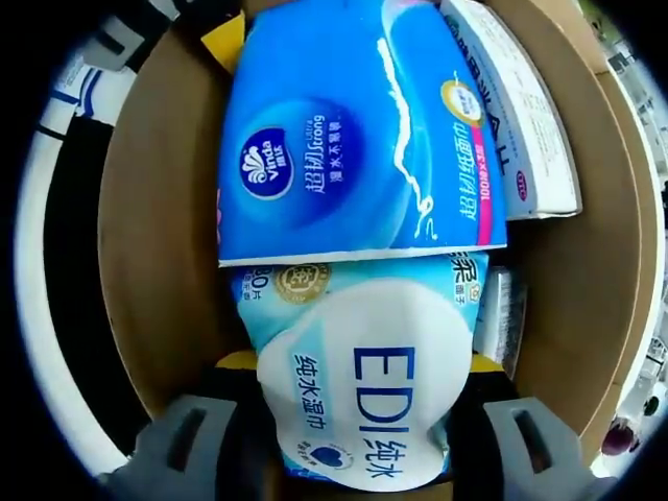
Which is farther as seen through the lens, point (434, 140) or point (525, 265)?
point (525, 265)

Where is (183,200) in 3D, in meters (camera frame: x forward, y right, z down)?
(0.063, -0.063, -0.020)

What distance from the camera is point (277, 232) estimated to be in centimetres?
5.6

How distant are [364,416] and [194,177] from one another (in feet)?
0.360

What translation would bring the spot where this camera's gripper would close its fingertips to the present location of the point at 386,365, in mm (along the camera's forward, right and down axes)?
(-68, -1, -23)

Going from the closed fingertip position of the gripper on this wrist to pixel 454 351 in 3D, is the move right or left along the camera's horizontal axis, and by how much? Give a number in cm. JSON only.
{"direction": "right", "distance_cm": 2.1}

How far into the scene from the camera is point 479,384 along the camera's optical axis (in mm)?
65

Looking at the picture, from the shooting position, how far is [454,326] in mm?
61

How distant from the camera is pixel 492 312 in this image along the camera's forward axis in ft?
0.272

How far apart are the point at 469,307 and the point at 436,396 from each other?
32mm

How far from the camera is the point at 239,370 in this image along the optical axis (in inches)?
2.86

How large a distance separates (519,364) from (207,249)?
16.1 centimetres

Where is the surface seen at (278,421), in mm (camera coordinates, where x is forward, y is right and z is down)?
(68, -31, 68)

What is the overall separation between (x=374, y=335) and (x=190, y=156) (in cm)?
9.4

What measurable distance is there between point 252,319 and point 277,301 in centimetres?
1.5

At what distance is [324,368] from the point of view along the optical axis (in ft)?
0.206

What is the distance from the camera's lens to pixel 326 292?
0.217 ft

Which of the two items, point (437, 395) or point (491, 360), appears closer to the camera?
point (437, 395)

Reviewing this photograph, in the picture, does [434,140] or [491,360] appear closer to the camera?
[434,140]

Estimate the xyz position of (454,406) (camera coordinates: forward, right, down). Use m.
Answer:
(0.061, 0.038, 0.056)

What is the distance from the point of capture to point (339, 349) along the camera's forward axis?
0.062 m

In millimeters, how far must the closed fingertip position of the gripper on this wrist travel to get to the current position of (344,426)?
67

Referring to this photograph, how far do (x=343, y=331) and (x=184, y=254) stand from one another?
0.208 feet

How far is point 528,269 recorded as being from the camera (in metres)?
0.079
